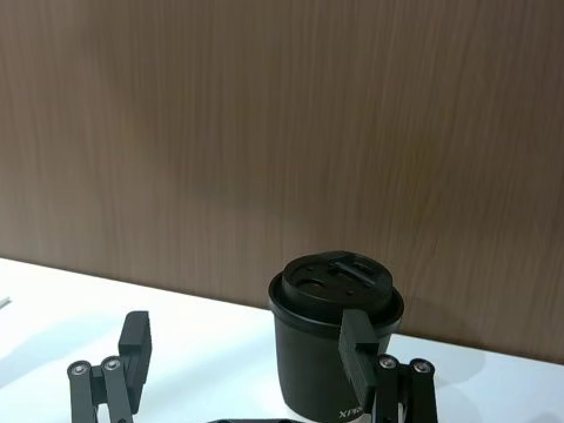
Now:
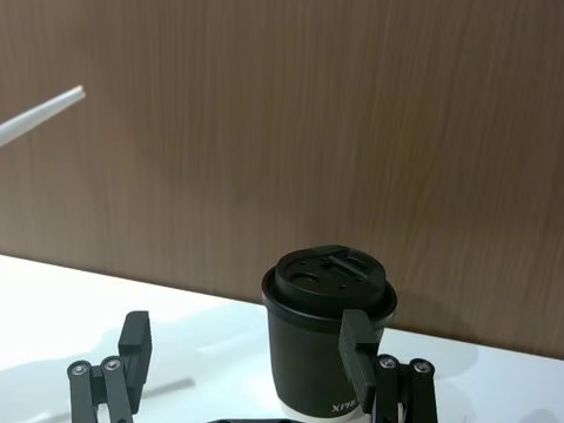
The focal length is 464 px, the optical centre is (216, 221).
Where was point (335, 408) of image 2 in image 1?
[342, 414]
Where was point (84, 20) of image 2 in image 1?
[91, 25]
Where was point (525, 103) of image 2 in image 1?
[532, 110]
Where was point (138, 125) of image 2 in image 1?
[144, 129]
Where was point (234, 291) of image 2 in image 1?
[239, 296]
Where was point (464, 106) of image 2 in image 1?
[471, 112]
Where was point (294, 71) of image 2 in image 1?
[301, 76]
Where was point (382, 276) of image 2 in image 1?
[389, 282]
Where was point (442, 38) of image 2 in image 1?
[449, 44]
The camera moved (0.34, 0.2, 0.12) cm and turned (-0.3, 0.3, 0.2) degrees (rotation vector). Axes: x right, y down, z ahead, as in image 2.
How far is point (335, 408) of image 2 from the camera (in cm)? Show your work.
Match in image 1: (342, 414)
Lens distortion: small
Corrected for the turn = (342, 414) rotated by (0.3, -0.3, -0.2) degrees = (340, 410)
Disparity in x = 340 − 335 = 5 px, too small to triangulate
Depth ≈ 31.2 cm
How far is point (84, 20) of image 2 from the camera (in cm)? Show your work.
Match in image 1: (91, 25)
Lens distortion: small
Corrected for the turn = (91, 25) rotated by (0.3, -0.3, -0.2) degrees = (87, 22)
Disparity in x = 87 − 84 = 3 px, too small to triangulate
Depth ≈ 42.8 cm
